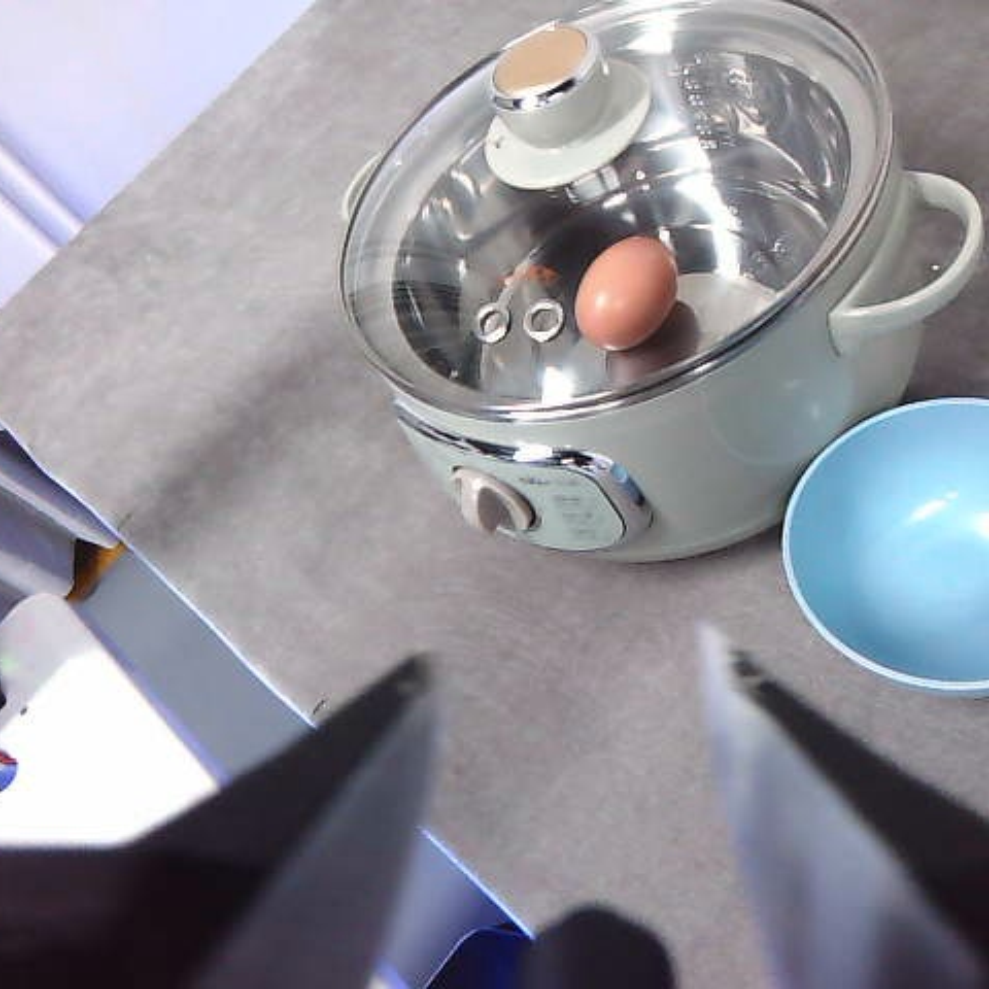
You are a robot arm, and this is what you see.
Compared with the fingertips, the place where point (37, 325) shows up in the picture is higher.
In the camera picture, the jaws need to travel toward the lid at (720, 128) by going up.
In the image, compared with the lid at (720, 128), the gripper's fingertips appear lower.
